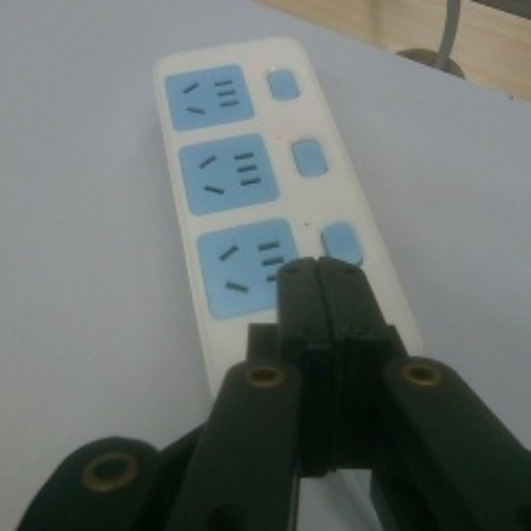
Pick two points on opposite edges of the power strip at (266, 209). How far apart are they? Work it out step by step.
Physical size ≈ 6.9 cm
Endpoints: (181, 226), (361, 191)
Apparent size = √((361 − 181)² + (226 − 191)²) = 183 px
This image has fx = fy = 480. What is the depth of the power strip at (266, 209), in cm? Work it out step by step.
Depth = focal length × physical size ÷ apparent size = 480 × 6.9 ÷ 183 = 18.1 cm
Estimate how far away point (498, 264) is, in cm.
20.2
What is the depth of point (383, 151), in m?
0.230
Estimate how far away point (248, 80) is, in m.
0.211
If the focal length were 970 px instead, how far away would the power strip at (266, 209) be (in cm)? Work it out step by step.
Depth = focal length × physical size ÷ apparent size = 970 × 6.9 ÷ 183 = 36.6 cm
